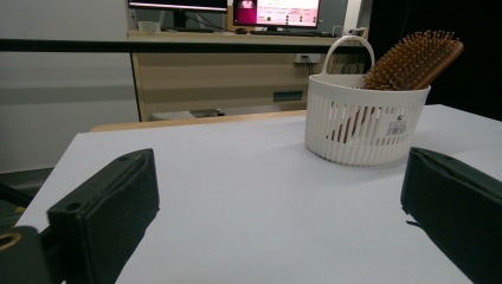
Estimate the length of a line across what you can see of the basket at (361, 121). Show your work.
Actual size ≈ 14.3 cm
Edge pixels: (309, 86), (416, 123)
Size in pixels = √((416 − 309)² + (123 − 86)²) = 113 px
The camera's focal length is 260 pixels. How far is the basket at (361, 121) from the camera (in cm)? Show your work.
Distance = focal length × actual size ÷ size in pixels = 260 × 14.3 ÷ 113 = 32.9 cm
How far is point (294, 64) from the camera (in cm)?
160.4
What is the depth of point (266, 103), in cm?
166.2
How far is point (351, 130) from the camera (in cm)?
31.7
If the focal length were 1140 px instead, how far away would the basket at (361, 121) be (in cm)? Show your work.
Distance = focal length × actual size ÷ size in pixels = 1140 × 14.3 ÷ 113 = 144.3 cm
